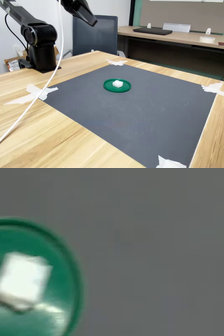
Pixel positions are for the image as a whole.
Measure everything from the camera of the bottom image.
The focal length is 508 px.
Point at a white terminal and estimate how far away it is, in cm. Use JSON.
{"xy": [23, 280], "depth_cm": 29.3}
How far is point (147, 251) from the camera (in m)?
0.328
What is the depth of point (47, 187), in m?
0.328
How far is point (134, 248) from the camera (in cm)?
32.7
